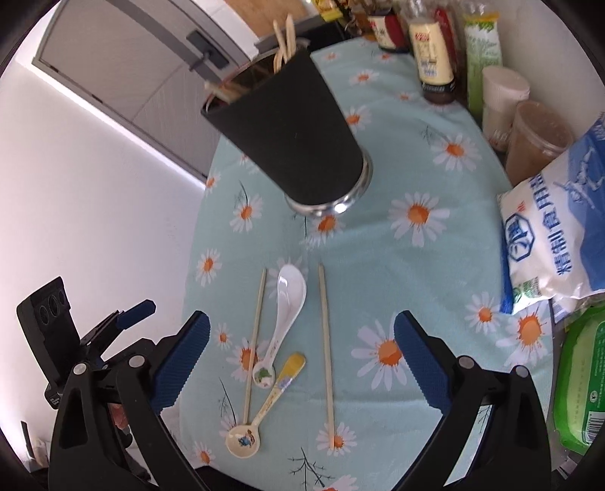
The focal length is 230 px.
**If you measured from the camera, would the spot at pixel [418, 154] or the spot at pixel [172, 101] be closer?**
The spot at pixel [418, 154]

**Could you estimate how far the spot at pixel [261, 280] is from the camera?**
Roughly 27.4 cm

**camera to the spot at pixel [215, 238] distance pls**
Roughly 35.1 cm

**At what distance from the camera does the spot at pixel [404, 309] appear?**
Roughly 18.6 cm

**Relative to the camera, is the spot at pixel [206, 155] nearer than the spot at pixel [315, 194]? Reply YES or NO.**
NO

